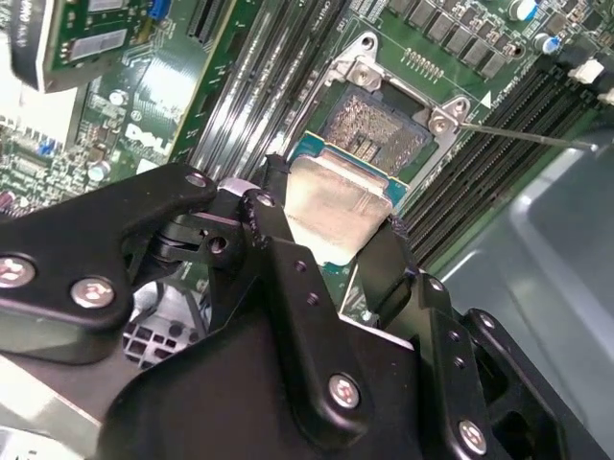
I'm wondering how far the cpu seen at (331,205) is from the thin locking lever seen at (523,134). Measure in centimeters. 11.8 centimeters
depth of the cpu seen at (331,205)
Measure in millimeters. 147 millimeters
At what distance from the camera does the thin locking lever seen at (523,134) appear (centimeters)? 19.3 centimeters
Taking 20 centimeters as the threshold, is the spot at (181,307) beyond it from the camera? Yes
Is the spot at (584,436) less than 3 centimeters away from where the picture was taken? No
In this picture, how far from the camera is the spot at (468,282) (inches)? 8.8 inches
